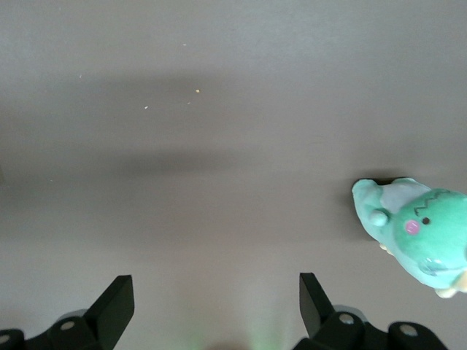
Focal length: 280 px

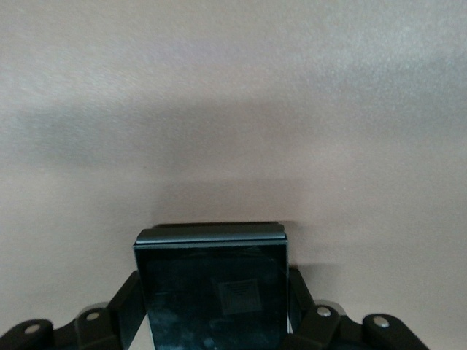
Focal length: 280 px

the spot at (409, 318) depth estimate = 148 mm.
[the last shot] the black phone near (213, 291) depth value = 134 mm.
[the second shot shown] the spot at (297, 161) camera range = 131 mm.
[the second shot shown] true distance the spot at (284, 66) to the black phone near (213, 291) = 107 mm.
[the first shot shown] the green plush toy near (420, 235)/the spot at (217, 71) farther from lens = The spot at (217, 71).
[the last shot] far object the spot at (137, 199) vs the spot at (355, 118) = The spot at (137, 199).
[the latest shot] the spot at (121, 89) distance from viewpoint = 130 mm.
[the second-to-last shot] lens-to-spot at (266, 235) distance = 505 mm.
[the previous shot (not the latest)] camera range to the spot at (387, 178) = 464 mm.
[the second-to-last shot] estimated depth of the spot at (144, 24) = 373 mm.
